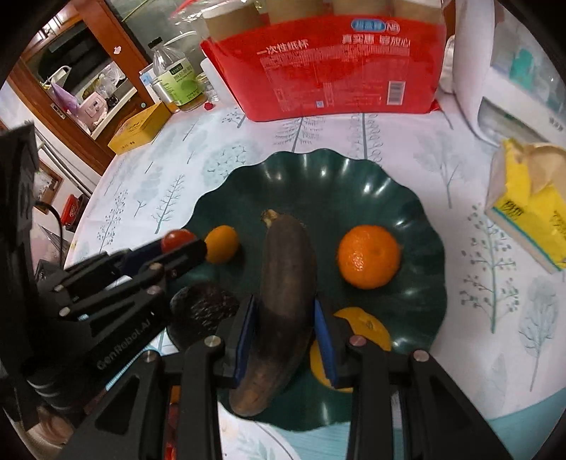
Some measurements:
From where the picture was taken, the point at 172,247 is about 14 cm away.
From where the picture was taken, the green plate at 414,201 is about 15 cm away.
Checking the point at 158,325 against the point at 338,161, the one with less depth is the point at 158,325.
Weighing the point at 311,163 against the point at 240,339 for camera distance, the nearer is the point at 240,339.
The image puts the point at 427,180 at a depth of 18 cm.
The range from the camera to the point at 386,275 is 13 cm.
